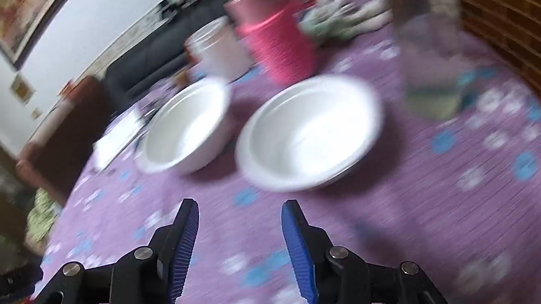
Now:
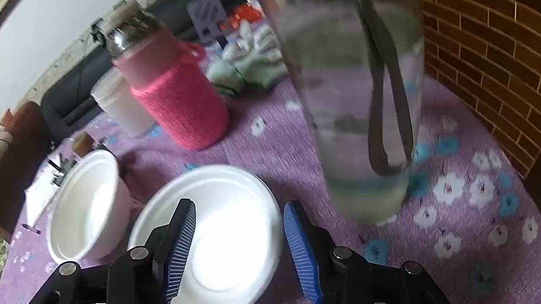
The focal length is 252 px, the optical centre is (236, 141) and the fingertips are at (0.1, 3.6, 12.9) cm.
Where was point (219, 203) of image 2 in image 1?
[319, 109]
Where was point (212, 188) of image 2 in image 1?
[314, 98]
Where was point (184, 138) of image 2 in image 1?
[284, 70]
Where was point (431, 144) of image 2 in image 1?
[473, 73]
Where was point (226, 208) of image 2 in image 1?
[324, 114]
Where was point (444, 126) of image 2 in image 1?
[482, 63]
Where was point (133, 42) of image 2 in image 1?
out of view
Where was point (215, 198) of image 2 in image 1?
[316, 106]
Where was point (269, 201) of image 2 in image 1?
[369, 99]
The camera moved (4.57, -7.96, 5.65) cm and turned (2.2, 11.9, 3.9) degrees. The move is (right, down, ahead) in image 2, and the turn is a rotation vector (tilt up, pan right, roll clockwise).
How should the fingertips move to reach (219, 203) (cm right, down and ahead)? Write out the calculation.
Same point in image 1: (319, 109)
Lens distortion: small
With the camera's turn undone = (319, 109) rotated by (-2.2, -11.9, -3.9) degrees = (262, 116)
Shift in y = 116 - 203 = -87 px
Pixels from centre = 116 - 141 = -25 px
Depth = (focal length * move down - pixels from centre * move ahead) / shift = (252 * (-7.96) - (-25) * 5.65) / (-87) = (-2005.92 - (-141.25)) / (-87) = -1864.67 / (-87) = 21.4 cm
Right of the camera = (x - centre x) * depth / focal length = (219 - 236) * 21.4 / 252 = -1.4 cm
Down from the camera = (y - centre y) * depth / focal length = (203 - 141) * 21.4 / 252 = 5.3 cm
Offset = (right, down, depth) - fingertips = (-1.4, 5.3, 21.4) - (0.1, 3.6, 12.9) = (-1.5, 1.7, 8.5) cm
Would the fingertips close on that exact spot? no
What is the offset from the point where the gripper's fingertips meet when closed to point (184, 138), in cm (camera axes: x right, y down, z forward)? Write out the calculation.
Same point in image 1: (284, 70)
Lens distortion: small
With the camera's turn undone = (284, 70) rotated by (-2.2, -11.9, -3.9) degrees = (226, 80)
Shift in y = 80 - 138 = -58 px
Pixels from centre = 80 - 141 = -61 px
Depth = (focal length * move down - pixels from centre * move ahead) / shift = (252 * (-7.96) - (-61) * 5.65) / (-58) = (-2005.92 - (-344.65)) / (-58) = -1661.27 / (-58) = 28.6 cm
Right of the camera = (x - centre x) * depth / focal length = (184 - 236) * 28.6 / 252 = -5.9 cm
Down from the camera = (y - centre y) * depth / focal length = (138 - 141) * 28.6 / 252 = -0.3 cm
Offset = (right, down, depth) - fingertips = (-5.9, -0.3, 28.6) - (0.1, 3.6, 12.9) = (-6.0, -3.9, 15.7) cm
Would the fingertips close on that exact spot? no
